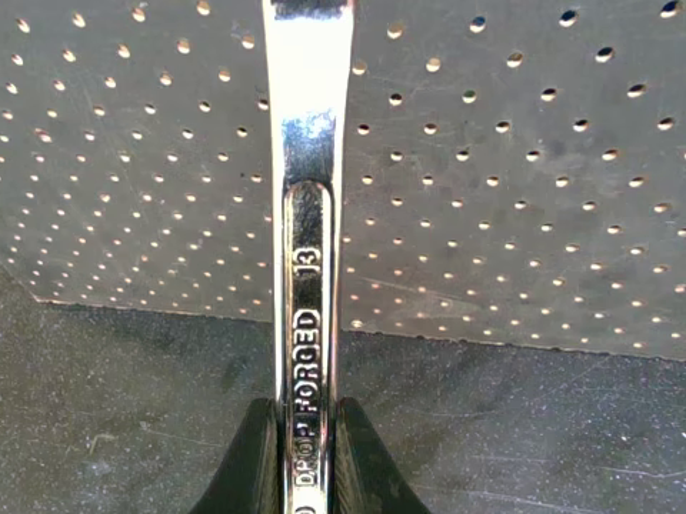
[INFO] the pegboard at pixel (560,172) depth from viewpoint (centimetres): 19.2
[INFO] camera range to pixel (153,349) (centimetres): 32.2
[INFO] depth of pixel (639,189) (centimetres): 19.3
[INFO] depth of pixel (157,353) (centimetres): 32.0
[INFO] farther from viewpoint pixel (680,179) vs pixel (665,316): pixel (665,316)
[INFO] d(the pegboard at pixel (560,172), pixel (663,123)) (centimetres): 3.5
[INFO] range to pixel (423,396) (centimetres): 28.8
